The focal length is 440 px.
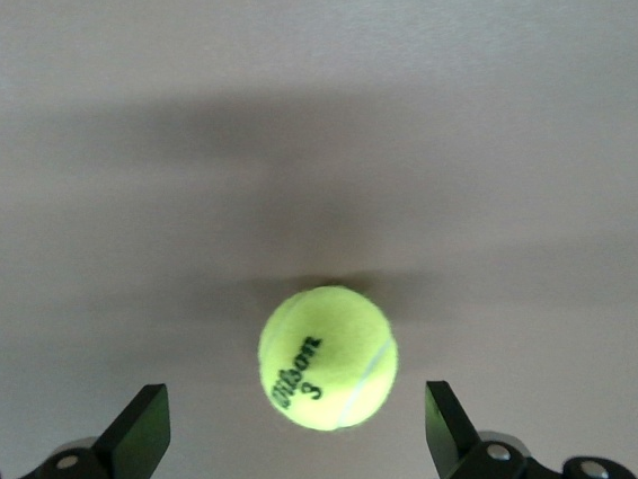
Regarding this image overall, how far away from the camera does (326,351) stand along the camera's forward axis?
0.189 meters

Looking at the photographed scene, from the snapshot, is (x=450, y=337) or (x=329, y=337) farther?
(x=450, y=337)

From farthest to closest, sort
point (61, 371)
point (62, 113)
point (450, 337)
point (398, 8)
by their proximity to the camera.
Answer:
point (61, 371), point (450, 337), point (62, 113), point (398, 8)

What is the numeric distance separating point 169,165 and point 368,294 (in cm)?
12.2

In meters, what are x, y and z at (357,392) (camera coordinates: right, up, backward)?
(0.017, -0.066, -0.189)

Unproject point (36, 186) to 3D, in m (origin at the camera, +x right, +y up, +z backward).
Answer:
(-0.145, 0.027, -0.224)

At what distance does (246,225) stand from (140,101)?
77 mm

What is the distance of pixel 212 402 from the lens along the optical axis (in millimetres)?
269

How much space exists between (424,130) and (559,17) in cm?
7.2

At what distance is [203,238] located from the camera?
0.229 metres

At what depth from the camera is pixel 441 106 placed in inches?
7.79

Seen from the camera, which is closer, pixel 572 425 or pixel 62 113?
pixel 62 113

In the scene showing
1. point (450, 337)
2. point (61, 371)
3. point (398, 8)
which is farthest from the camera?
point (61, 371)

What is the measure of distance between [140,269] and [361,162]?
0.434ft

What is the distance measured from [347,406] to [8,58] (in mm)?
222

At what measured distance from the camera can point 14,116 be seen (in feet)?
0.693

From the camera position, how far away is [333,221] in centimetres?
22.2

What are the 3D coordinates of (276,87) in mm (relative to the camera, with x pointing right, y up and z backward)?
(-19, 70, -199)

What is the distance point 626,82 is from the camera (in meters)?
0.189

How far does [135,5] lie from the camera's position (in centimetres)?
19.0

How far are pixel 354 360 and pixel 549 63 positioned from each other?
6.14 inches

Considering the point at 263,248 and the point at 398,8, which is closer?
the point at 398,8

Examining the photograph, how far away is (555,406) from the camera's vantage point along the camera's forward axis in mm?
256
